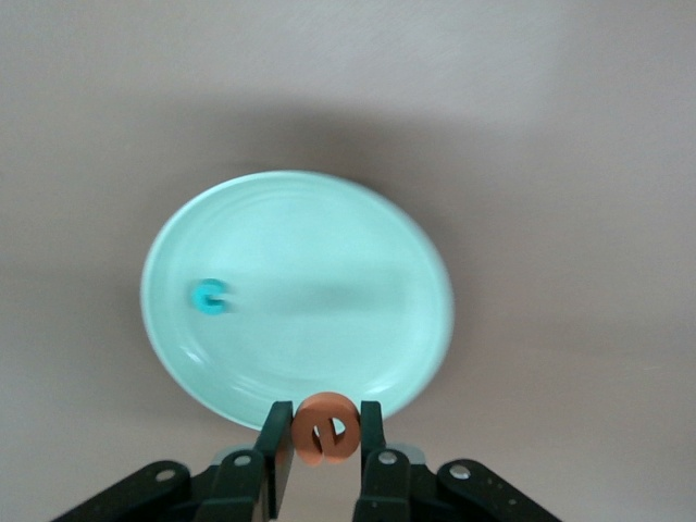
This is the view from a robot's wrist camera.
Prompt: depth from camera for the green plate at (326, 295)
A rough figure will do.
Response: ~287 mm

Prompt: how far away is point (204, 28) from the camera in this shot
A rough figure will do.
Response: ~231 mm

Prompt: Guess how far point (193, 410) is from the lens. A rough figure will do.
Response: ~340 mm

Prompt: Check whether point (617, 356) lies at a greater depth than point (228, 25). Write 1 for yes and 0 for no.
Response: 1

